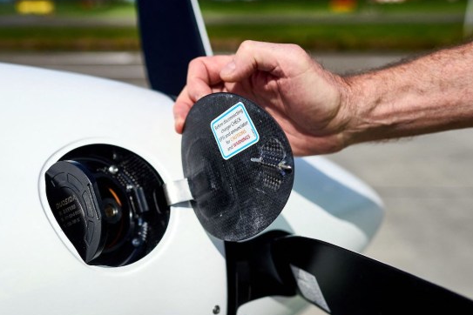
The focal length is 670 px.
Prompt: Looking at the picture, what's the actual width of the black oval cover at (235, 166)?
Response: around 10.8 cm

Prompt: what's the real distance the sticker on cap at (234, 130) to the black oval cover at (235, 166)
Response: around 2.6 cm

